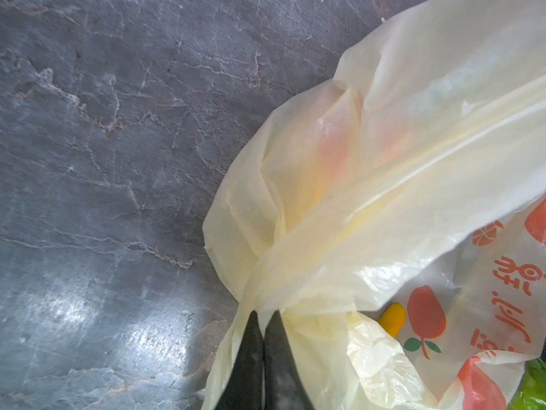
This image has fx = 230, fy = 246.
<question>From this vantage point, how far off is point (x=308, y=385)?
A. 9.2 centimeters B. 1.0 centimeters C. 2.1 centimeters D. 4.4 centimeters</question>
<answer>A</answer>
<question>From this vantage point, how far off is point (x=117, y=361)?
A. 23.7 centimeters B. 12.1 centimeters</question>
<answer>B</answer>
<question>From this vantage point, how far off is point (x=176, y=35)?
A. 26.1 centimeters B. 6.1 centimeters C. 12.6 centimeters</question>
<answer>C</answer>
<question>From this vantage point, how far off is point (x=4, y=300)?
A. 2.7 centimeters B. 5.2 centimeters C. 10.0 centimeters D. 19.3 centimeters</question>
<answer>C</answer>
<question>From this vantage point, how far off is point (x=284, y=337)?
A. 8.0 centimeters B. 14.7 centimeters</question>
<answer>A</answer>
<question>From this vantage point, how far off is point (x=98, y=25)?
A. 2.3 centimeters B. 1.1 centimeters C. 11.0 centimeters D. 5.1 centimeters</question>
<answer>C</answer>
